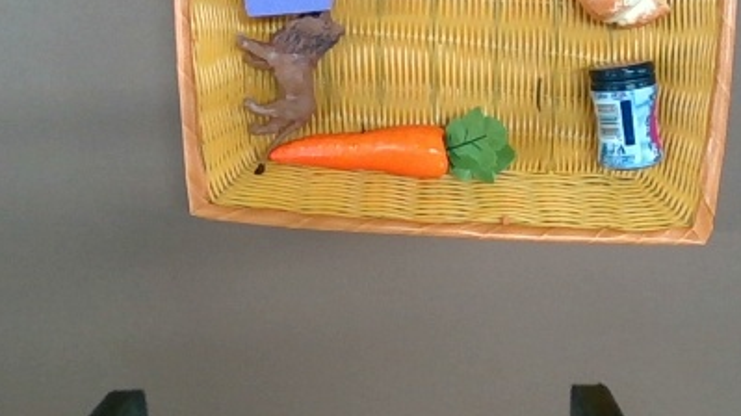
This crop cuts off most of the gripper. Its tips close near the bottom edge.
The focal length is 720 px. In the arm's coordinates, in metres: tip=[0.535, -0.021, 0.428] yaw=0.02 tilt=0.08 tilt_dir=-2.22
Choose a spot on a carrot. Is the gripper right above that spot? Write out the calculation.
Carrot: at (407, 151)
Spot straight below the gripper: (415, 119)
Gap right in the picture ≈ -0.005 m
Gap up in the picture ≈ -0.021 m
Picture right, in the arm's axes = (cos(yaw), sin(yaw)) = (cos(0.02), sin(0.02)) = (1.000, 0.020)
Picture up, in the arm's axes = (-sin(yaw), cos(yaw)) = (-0.020, 1.000)
Move = gap right × picture right + gap up × picture up = -0.005 × (1.000, 0.020) + (-0.021) × (-0.020, 1.000) = (-0.005, -0.021) m
Goal = tip + move = (0.535, -0.021) + (-0.005, -0.021) = (0.530, -0.042) m
Distance to move = √((-0.005)² + (-0.021)²) = 0.022 m
Lined up (within 0.02 m)? 0.022 ≥ 0.02, so no
